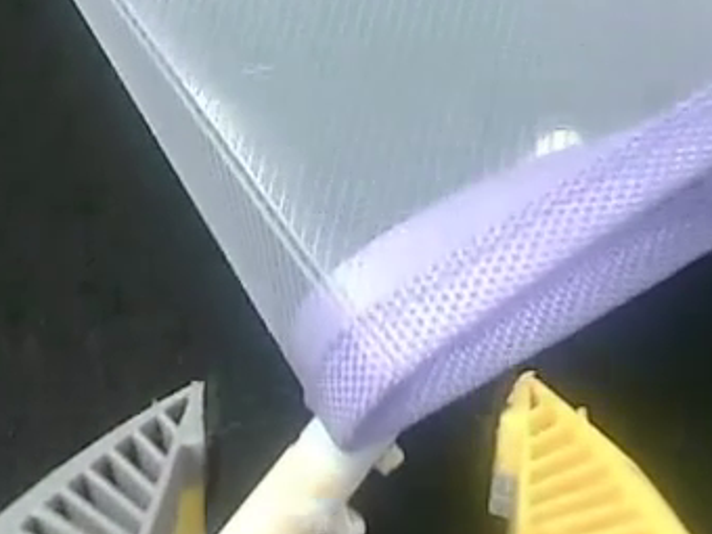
Operator: I'd like the distance from the camera to the point at (208, 304). Use m. Tell me briefly.
Robot: Roughly 0.177 meters.
Operator: The point at (95, 354) — depth (m)? Tell me briefly.
Robot: Estimated at 0.173 meters.
Operator: What's the depth to the point at (116, 287) (m)? Answer in a sentence.
Robot: The point at (116, 287) sits about 0.178 meters away.
